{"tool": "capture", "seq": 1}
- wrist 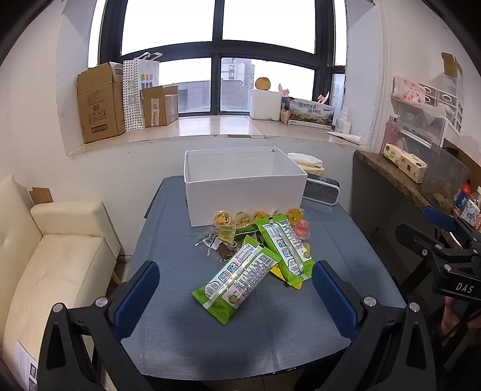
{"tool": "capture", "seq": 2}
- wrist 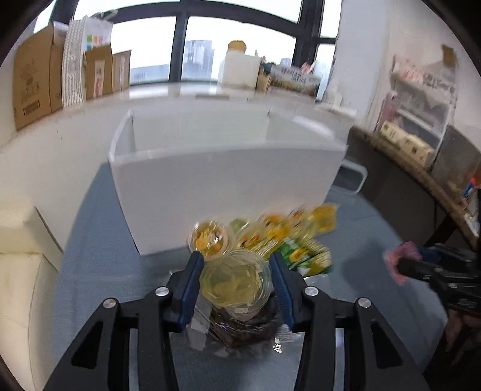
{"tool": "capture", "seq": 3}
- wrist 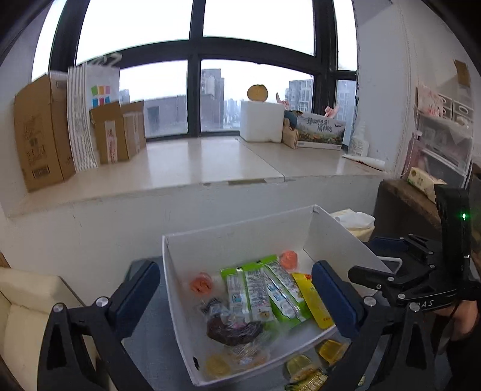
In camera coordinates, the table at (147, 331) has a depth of 22.7 centimeters.
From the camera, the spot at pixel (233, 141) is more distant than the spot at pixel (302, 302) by 50.2 centimeters.
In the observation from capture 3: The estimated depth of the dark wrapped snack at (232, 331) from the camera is 22.1 centimeters.
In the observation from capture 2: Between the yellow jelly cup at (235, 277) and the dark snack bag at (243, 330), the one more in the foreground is the yellow jelly cup.
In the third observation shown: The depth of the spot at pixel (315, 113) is 92.5 centimeters.
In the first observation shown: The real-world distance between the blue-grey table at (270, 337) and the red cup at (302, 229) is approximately 25.8 centimeters.
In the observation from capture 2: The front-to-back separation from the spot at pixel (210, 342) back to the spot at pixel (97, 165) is 26.2 centimeters.
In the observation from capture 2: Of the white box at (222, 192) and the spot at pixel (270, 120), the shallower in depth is the white box at (222, 192).
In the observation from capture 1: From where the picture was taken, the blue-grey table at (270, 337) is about 23.4 centimeters away.
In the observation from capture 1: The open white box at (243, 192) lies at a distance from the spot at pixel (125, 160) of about 55.2 centimeters.
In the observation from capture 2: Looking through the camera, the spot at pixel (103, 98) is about 38.4 centimeters away.
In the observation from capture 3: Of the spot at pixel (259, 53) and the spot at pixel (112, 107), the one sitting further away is the spot at pixel (259, 53).
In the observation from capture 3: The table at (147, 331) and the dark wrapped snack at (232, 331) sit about 14.1 centimeters from each other.
